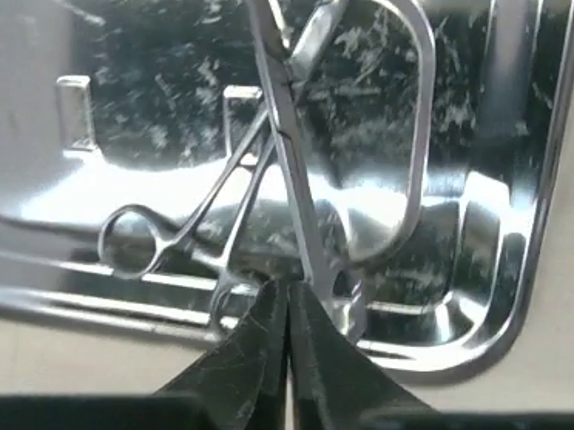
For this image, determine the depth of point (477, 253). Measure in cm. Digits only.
19.0

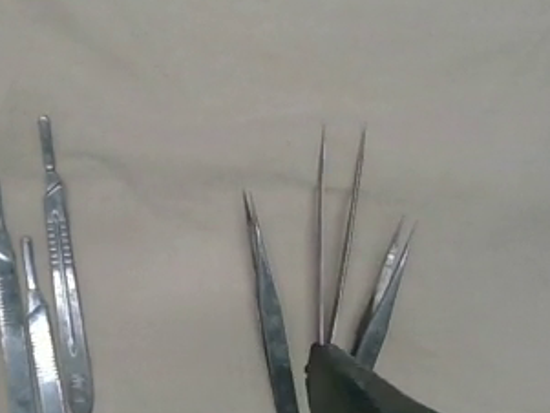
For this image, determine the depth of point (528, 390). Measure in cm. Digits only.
34.8

